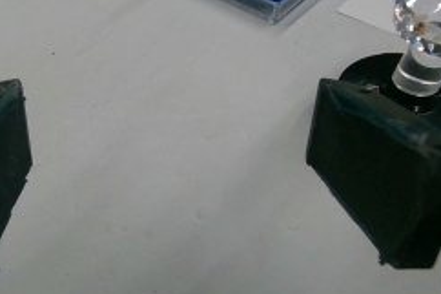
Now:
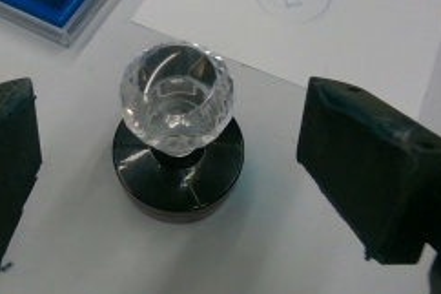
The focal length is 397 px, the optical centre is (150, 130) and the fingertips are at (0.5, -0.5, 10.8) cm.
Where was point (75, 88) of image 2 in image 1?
[280, 56]
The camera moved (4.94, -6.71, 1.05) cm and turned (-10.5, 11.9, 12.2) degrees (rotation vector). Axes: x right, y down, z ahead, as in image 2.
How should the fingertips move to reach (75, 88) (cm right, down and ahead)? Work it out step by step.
In image 1: (280, 56)
Lens distortion: small
Corrected for the turn = (280, 56) rotated by (10.5, -11.9, -12.2) degrees = (172, -36)
Shift in y = -36 - 88 = -124 px
Pixels from centre = -36 - 130 = -166 px
Depth = (focal length * move down - pixels from centre * move ahead) / shift = (397 * (-6.71) - (-166) * 1.05) / (-124) = (-2663.87 - (-174.3)) / (-124) = -2489.57 / (-124) = 20.1 cm
Right of the camera = (x - centre x) * depth / focal length = (75 - 150) * 20.1 / 397 = -3.8 cm
Down from the camera = (y - centre y) * depth / focal length = (88 - 130) * 20.1 / 397 = -2.1 cm
Offset = (right, down, depth) - fingertips = (-3.8, -2.1, 20.1) - (0.5, -0.5, 10.8) = (-4.3, -1.6, 9.3) cm
Between the fingers? no
